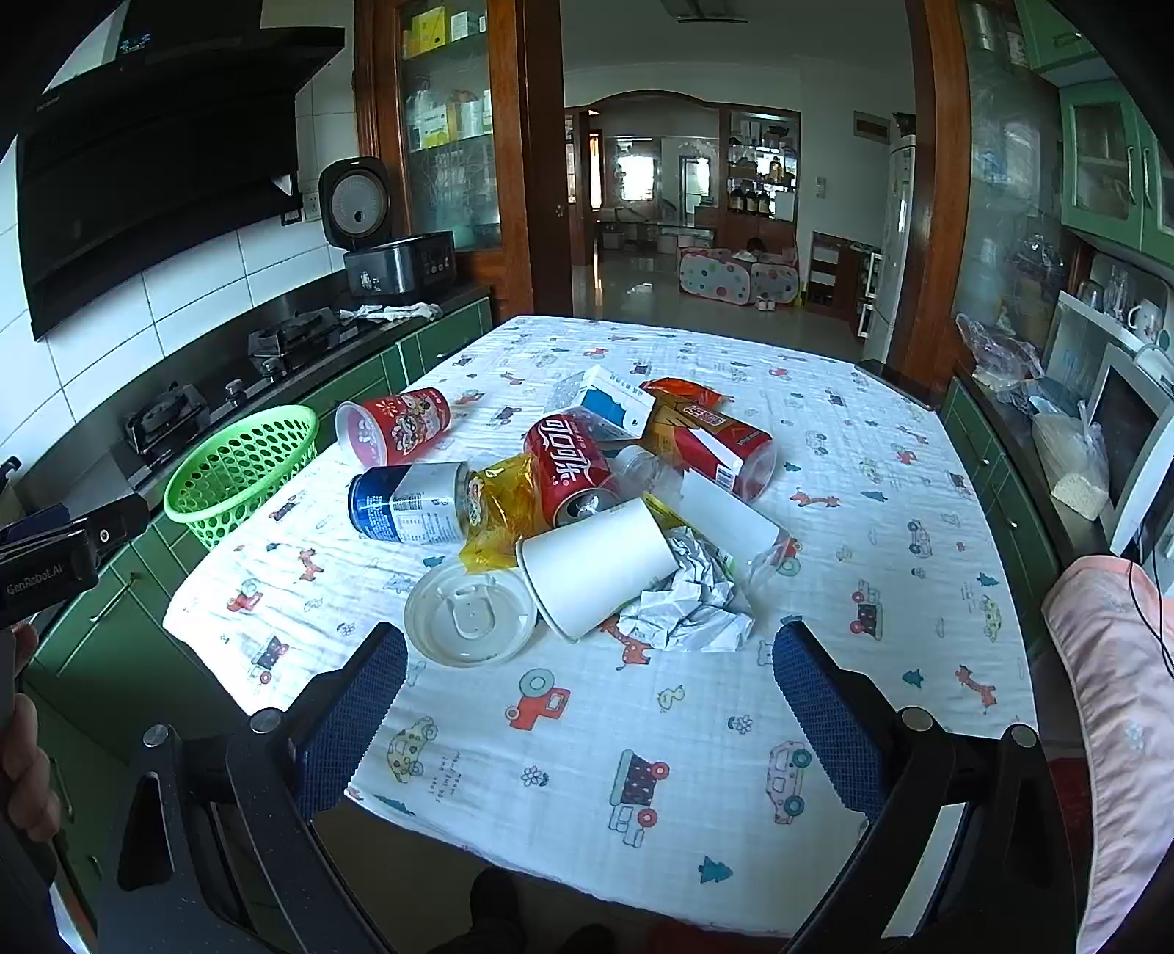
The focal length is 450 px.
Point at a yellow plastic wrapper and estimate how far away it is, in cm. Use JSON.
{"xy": [503, 501], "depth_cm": 33.2}
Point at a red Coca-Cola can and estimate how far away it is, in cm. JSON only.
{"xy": [572, 475], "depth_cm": 33.3}
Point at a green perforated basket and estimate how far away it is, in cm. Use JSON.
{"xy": [238, 468], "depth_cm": 59.1}
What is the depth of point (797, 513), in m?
0.386
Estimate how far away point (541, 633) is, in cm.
30.3
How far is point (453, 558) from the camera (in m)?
0.360
